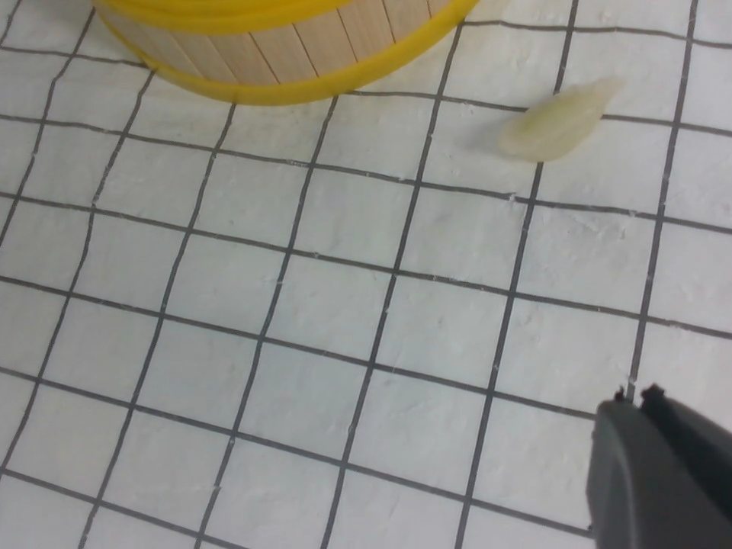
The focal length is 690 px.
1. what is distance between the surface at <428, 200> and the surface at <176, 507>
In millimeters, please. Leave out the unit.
169
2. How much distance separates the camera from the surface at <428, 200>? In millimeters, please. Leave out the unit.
303
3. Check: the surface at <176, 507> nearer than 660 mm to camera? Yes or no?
Yes.
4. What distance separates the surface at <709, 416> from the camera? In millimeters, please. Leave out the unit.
254
